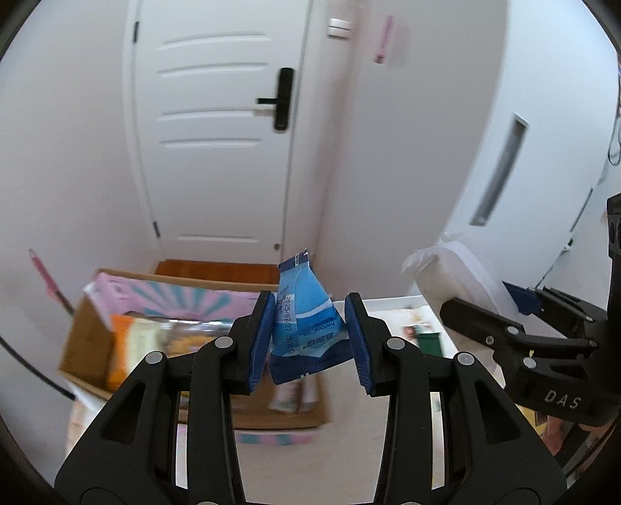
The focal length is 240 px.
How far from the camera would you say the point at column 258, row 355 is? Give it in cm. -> 7.8 cm
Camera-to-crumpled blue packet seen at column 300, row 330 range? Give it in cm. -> 10.0 cm
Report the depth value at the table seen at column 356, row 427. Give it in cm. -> 23.3 cm
